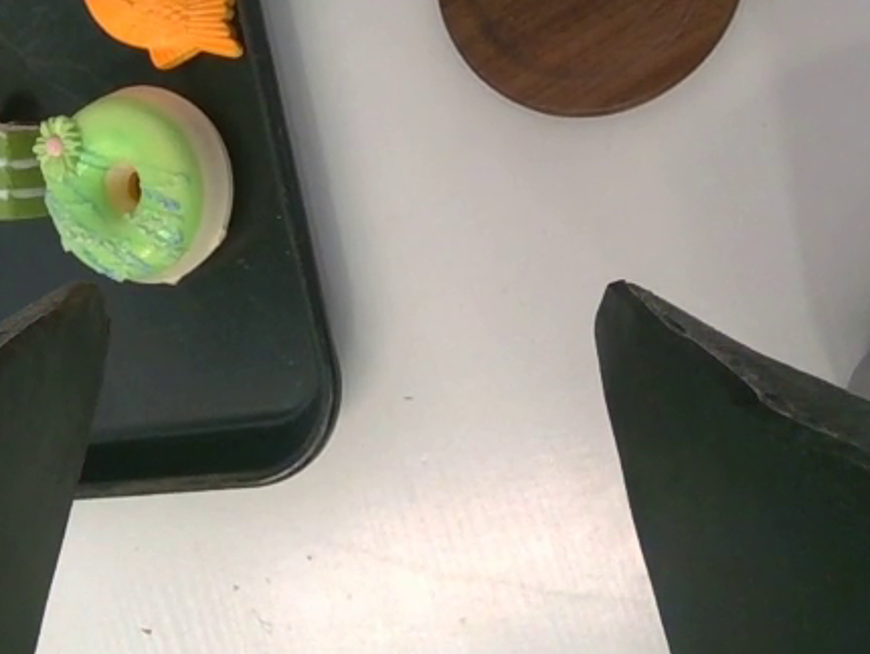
If the green doughnut switched sides relative to the gripper, would it end up on the camera's right?
Answer: yes
For the green doughnut to stay on its side of the gripper but get farther away, must it move left or right in the camera's view?
Answer: left
